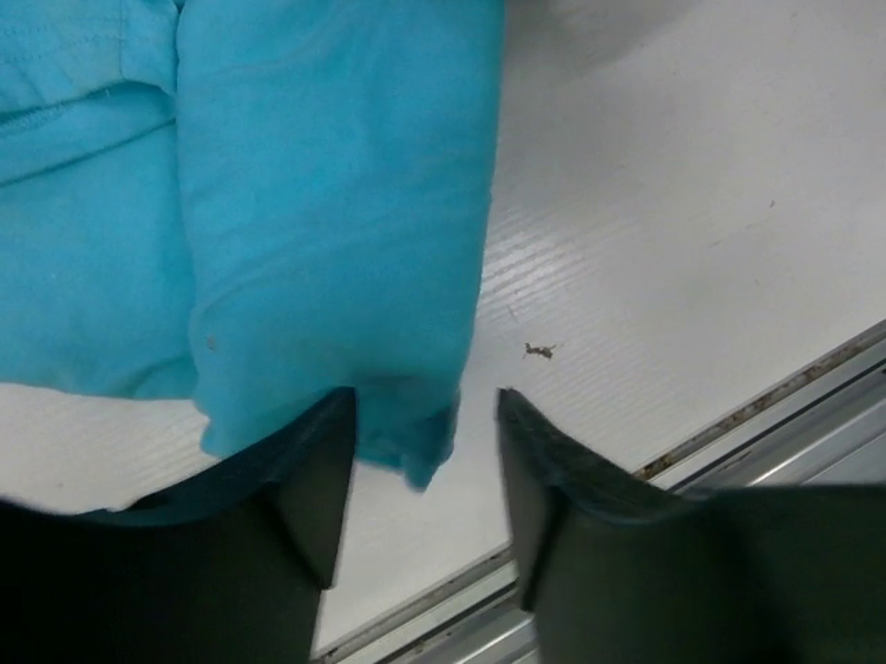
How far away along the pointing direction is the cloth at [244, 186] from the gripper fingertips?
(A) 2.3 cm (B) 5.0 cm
B
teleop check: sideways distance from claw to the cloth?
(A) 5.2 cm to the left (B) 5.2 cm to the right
A
